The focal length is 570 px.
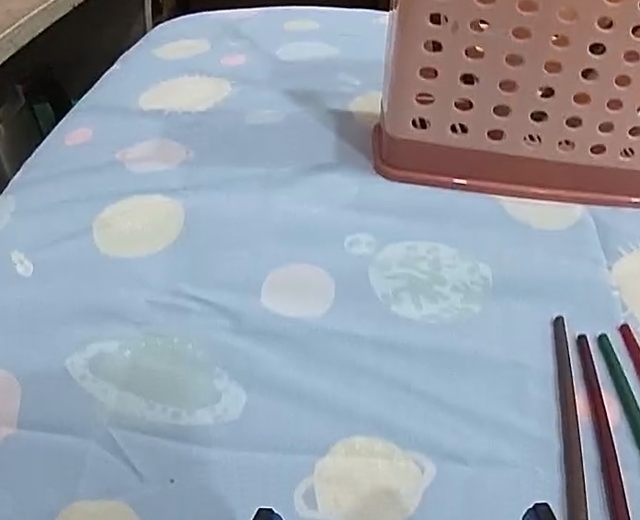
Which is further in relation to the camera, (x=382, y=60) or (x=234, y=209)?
(x=382, y=60)

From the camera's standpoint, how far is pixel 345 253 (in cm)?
24.8

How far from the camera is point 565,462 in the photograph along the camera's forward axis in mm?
173

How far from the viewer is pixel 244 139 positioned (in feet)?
1.051

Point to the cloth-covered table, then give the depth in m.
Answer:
(214, 344), 0.210 m

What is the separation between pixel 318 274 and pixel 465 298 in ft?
0.204

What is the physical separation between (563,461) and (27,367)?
205 millimetres

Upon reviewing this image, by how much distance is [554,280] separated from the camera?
239mm

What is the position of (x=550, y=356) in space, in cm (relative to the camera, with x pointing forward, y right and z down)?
(20.8, 9.1, 3.6)

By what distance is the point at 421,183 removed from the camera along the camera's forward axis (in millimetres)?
290

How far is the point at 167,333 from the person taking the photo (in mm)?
214

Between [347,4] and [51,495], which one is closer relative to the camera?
[51,495]

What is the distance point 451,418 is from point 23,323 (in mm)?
178

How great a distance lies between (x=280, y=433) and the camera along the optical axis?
0.182 meters

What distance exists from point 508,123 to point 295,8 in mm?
329

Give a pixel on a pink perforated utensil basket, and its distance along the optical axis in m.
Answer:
[545, 58], 0.237 m

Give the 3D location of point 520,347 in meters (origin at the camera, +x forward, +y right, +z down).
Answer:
(0.210, 0.079, 0.033)

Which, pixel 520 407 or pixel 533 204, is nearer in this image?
pixel 520 407

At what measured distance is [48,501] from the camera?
161mm
